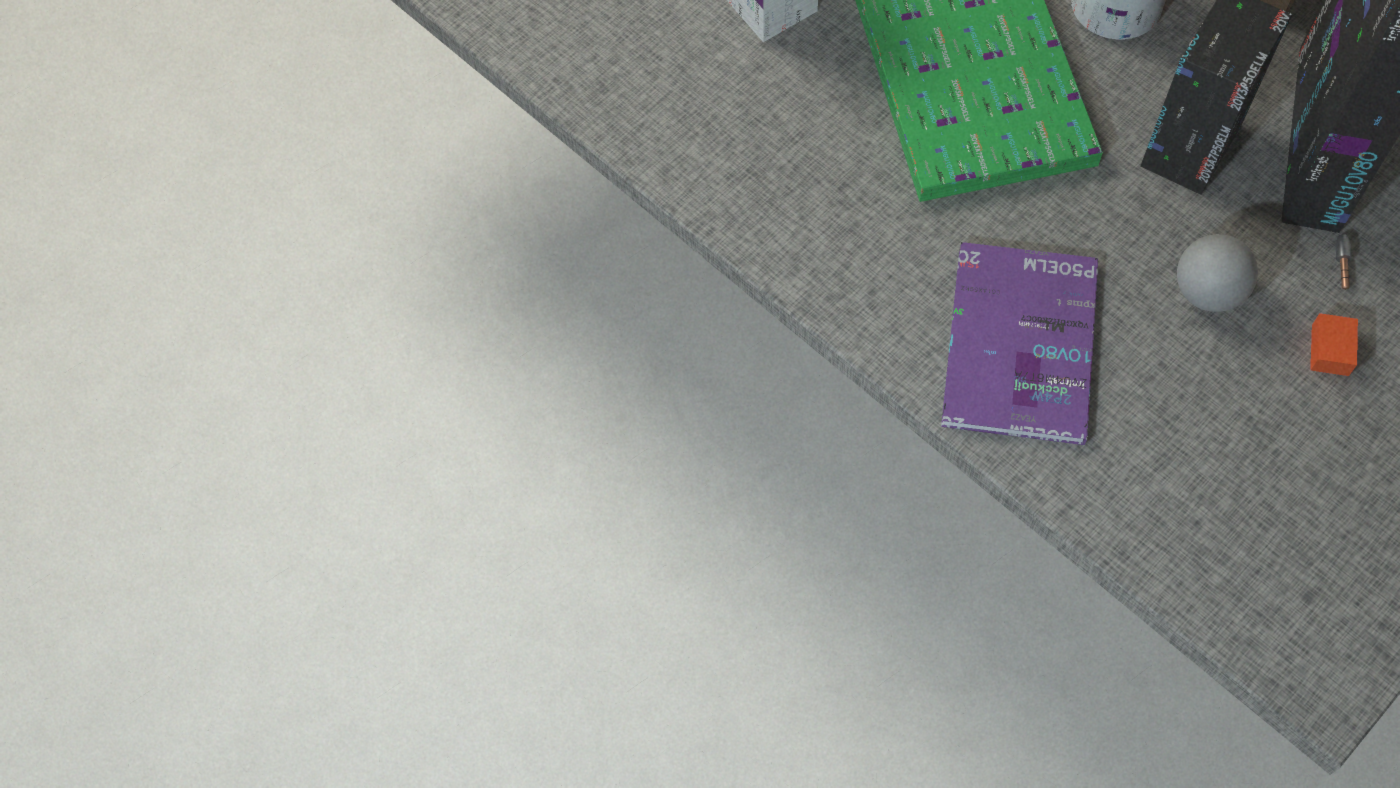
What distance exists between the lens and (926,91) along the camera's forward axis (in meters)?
1.505

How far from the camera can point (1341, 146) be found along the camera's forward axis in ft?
4.412

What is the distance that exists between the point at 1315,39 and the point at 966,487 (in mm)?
765

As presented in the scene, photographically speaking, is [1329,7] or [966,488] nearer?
[1329,7]

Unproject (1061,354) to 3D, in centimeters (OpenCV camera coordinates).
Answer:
(31.0, -3.4, 139.6)

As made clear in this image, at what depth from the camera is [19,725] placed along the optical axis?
197.0 cm

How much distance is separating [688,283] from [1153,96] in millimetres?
819

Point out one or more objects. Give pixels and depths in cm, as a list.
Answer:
- box (1213, 90): 135.4 cm
- plug (1343, 258): 143.1 cm

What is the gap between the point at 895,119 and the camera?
1.511 metres

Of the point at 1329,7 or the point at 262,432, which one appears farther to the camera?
the point at 262,432

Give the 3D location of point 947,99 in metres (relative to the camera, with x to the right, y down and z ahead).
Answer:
(0.228, -0.272, 1.501)

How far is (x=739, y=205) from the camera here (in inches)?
58.55

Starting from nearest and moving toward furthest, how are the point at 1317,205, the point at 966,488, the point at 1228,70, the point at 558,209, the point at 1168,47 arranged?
the point at 1228,70 < the point at 1317,205 < the point at 1168,47 < the point at 966,488 < the point at 558,209

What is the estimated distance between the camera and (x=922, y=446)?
6.845ft

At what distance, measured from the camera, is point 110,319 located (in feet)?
7.245

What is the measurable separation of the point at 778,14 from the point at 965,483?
0.750m

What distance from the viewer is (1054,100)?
149.6 centimetres

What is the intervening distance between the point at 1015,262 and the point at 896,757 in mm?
727
